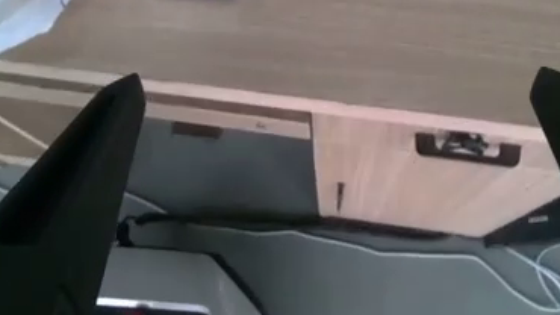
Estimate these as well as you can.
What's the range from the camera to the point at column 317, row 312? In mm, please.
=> 1082 mm.
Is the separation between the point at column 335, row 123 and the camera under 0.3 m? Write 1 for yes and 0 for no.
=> 0
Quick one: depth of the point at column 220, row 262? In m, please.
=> 0.926 m.
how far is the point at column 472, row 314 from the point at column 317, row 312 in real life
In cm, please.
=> 32.7 cm.
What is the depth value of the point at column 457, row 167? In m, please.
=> 0.586 m.
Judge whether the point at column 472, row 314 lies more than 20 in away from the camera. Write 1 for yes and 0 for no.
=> 1
